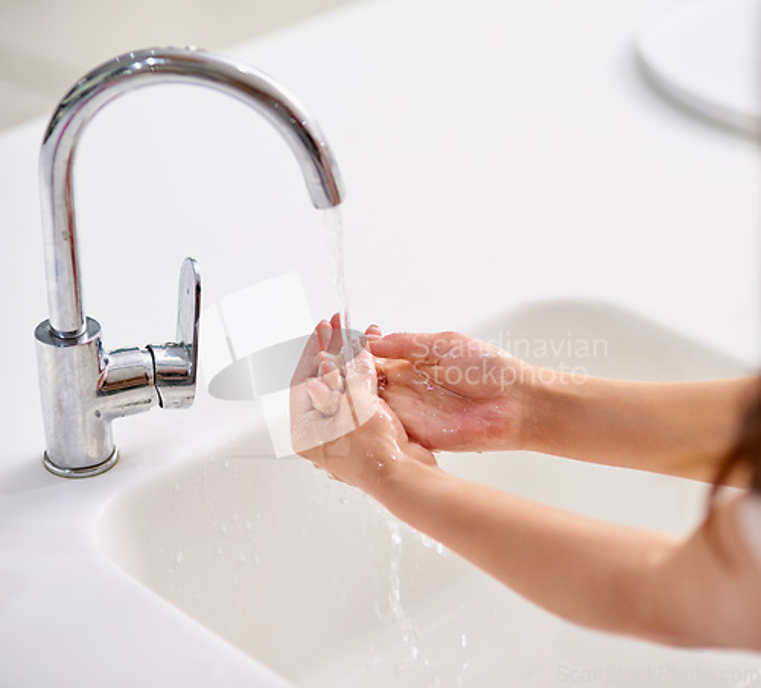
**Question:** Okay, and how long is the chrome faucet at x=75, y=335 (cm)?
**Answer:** Around 26.3 cm

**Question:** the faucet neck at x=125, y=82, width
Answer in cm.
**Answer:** Around 14.5 cm

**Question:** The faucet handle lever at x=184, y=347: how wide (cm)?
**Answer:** Around 3.0 cm

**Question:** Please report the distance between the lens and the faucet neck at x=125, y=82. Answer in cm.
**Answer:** Around 96.4 cm

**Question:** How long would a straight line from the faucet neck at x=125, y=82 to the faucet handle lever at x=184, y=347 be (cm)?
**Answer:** Around 18.4 cm

